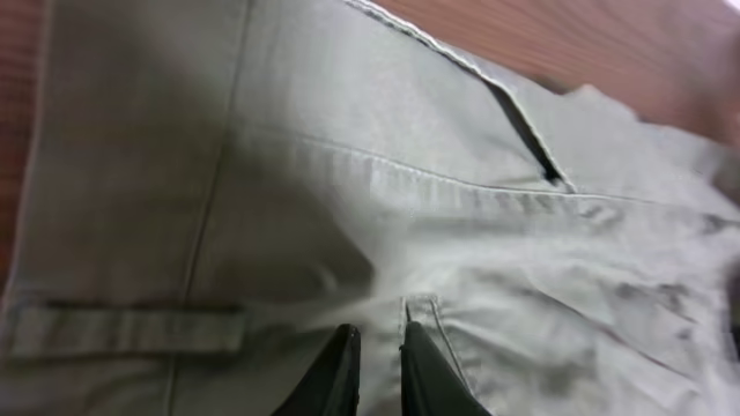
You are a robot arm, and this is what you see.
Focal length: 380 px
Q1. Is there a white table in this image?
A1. nope

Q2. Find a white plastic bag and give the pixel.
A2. can't see any white plastic bag

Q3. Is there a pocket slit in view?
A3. yep

